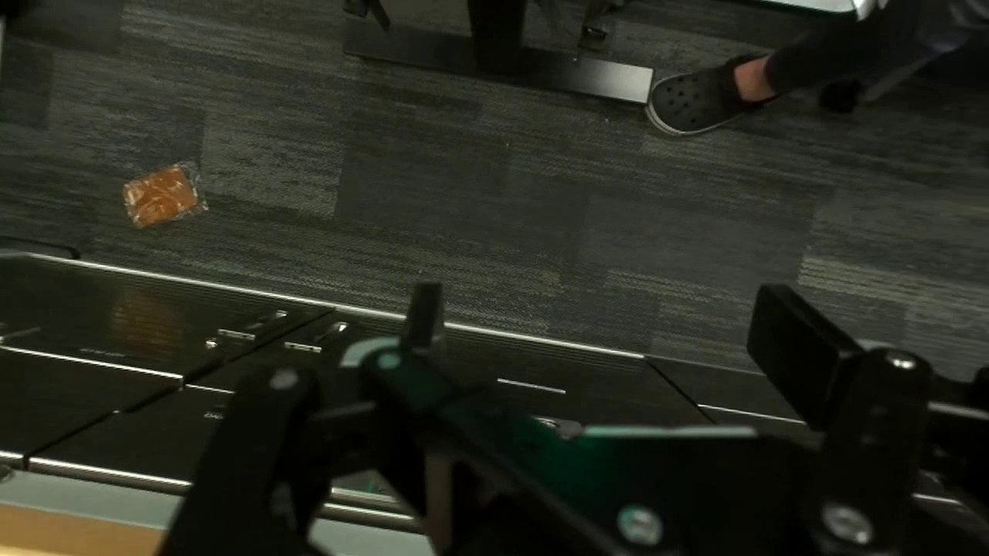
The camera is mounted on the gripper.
How long is the orange packet, measured along its longest visible side (meters)? A rough figure will do. Number only. Answer: 0.2
How far away does the orange packet sit from the point where this was shot (meters)? A rough figure will do. Number only. Answer: 1.4
the orange packet broader than 0.3 meters
(Y/N) Answer: N.
How far from the dark perforated clog at (691, 100) is the orange packet at (161, 195) (meters)? A rough figure will do. Number only. Answer: 1.2
Where along the depth axis is the dark perforated clog, counting from the camera (meters)? A rough figure will do. Number only. Answer: 1.2
